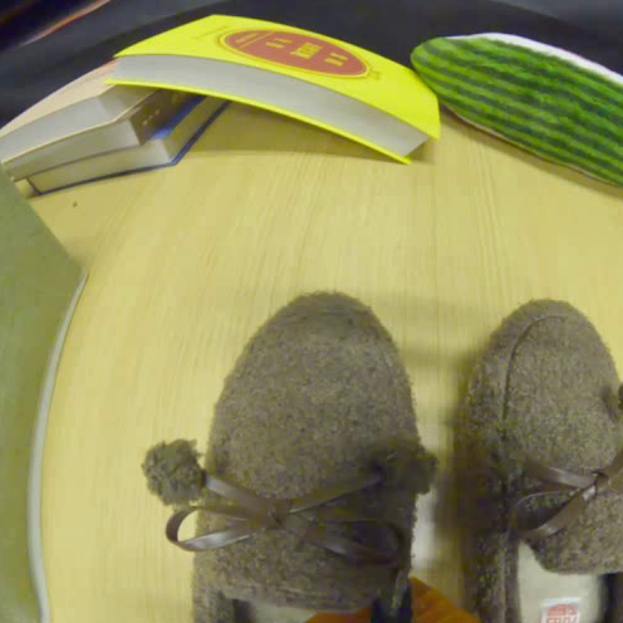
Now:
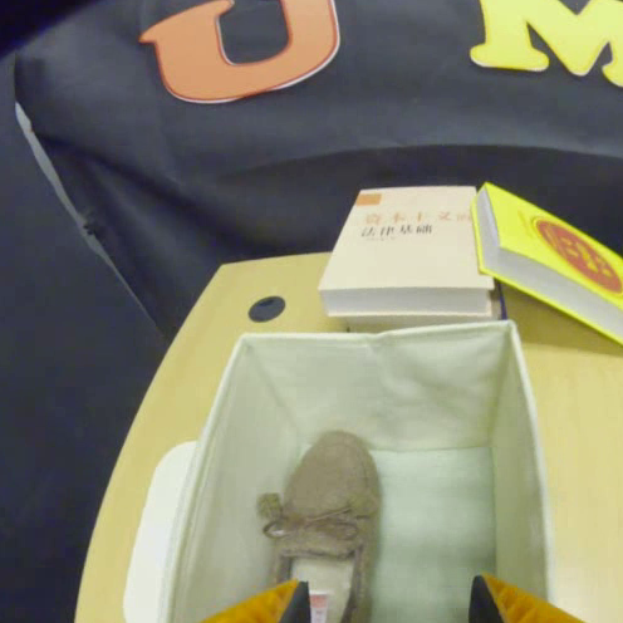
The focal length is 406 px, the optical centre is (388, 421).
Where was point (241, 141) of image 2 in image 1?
out of view
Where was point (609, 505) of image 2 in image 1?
[201, 349]
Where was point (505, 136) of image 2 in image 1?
out of view
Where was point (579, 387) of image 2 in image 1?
[242, 190]
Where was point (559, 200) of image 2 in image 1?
[360, 30]
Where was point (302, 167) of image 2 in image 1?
out of view
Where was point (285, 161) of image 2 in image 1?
out of view
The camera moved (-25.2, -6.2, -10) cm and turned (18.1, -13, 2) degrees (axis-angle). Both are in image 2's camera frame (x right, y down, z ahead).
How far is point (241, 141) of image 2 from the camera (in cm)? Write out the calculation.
Match in image 1: out of view, so can't triangulate
Depth ≈ 45.4 cm
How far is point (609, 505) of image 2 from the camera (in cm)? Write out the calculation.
Match in image 1: (201, 349)
Lens distortion: too large to triangulate
Depth ≈ 31.8 cm
